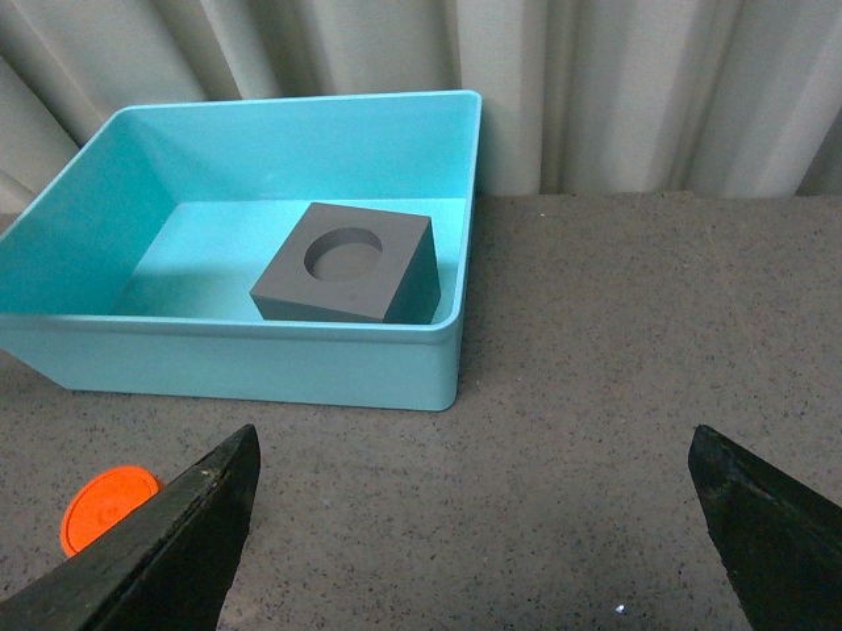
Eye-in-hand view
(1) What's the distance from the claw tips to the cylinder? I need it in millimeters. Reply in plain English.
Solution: It measures 218 mm.
